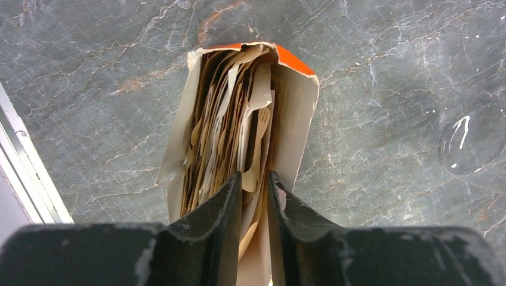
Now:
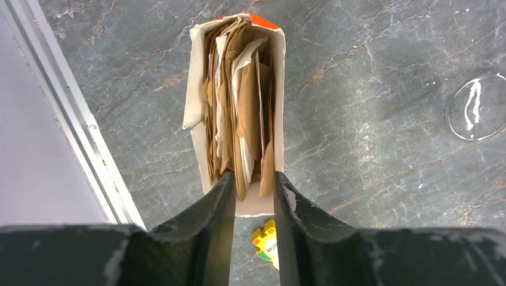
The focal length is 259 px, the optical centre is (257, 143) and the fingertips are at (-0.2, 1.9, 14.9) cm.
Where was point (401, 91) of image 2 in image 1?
[400, 117]
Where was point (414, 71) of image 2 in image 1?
[416, 97]
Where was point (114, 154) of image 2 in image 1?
[51, 170]
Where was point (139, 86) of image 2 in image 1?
[89, 86]
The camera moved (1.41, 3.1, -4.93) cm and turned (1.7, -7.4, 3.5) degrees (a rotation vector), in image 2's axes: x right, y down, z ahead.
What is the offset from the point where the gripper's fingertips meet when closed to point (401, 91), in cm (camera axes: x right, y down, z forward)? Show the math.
In image 1: (400, 117)
Lens distortion: small
Without the rotation = (400, 117) rotated by (-1.7, 7.4, -3.5) degrees = (445, 112)
Disparity in x = 445 - 401 = 44 px
Pixels from centre = 445 - 257 = 188 px
Depth = (focal length * move right - pixels from centre * move ahead) / disparity = (259 * 1.41 - 188 * (-4.93)) / 44 = (365.19 - (-926.84)) / 44 = 1292.03 / 44 = 29.4 cm
Right of the camera: about 16.6 cm
Down from the camera: about -6.0 cm
Offset = (right, down, depth) - fingertips = (16.6, -6.0, 29.4) - (-0.2, 1.9, 14.9) = (16.8, -7.9, 14.5) cm
If I closed now, would that point be between the fingertips? no
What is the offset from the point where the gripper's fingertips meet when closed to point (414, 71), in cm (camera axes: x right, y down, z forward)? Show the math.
In image 1: (416, 97)
Lens distortion: small
Without the rotation = (416, 97) rotated by (-1.7, 7.4, -3.5) degrees = (462, 89)
Disparity in x = 462 - 414 = 48 px
Pixels from centre = 462 - 257 = 205 px
Depth = (focal length * move right - pixels from centre * move ahead) / disparity = (259 * 1.41 - 205 * (-4.93)) / 48 = (365.19 - (-1010.65)) / 48 = 1375.84 / 48 = 28.7 cm
Right of the camera: about 17.6 cm
Down from the camera: about -8.1 cm
Offset = (right, down, depth) - fingertips = (17.6, -8.1, 28.7) - (-0.2, 1.9, 14.9) = (17.8, -10.0, 13.8) cm
If I closed now, would that point be between the fingertips? no
